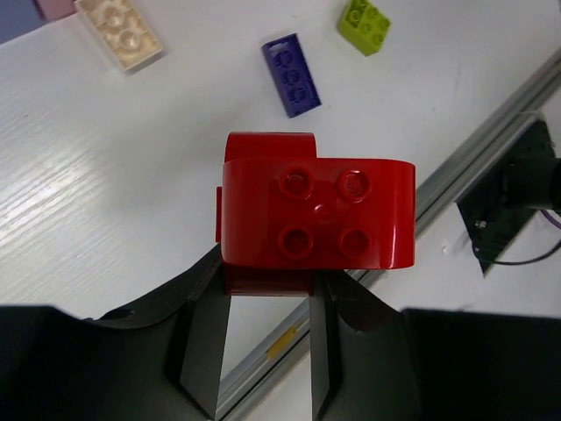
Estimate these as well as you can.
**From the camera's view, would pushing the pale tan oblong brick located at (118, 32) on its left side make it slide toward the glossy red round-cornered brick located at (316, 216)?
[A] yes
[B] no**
[A]

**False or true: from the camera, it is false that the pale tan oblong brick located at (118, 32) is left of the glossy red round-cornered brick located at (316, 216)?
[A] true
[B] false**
[B]

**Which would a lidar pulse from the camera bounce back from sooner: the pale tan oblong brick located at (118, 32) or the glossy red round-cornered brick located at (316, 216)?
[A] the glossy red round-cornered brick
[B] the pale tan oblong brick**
[A]

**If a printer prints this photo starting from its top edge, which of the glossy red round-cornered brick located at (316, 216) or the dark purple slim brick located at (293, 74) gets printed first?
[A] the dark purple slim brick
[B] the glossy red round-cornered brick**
[A]

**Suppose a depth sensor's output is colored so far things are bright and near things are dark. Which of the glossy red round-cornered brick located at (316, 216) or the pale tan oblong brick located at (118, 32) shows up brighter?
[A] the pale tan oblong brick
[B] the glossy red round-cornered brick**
[A]

